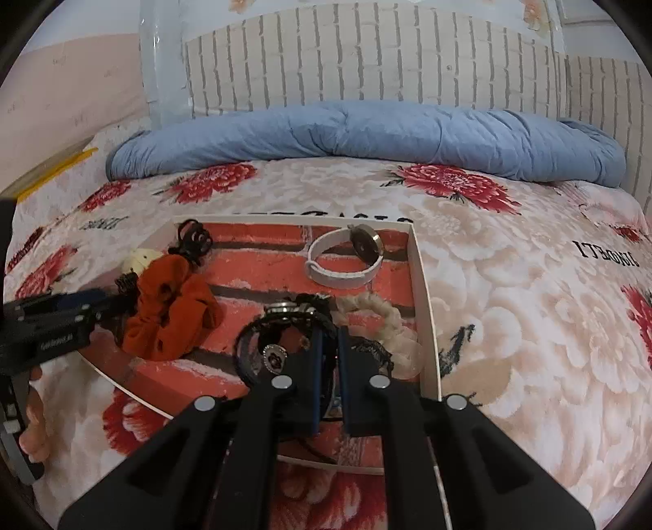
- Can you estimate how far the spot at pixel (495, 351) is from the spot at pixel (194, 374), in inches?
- 9.4 in
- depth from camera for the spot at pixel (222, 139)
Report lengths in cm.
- I'd estimate 61.6 cm.
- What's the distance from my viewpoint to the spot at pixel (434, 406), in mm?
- The depth is 69 mm.
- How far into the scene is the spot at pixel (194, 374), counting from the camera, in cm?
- Estimated at 15.9 cm.
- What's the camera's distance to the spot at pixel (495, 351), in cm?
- The camera is 16.3 cm from the spot at pixel (495, 351).
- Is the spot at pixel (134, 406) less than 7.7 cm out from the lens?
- no
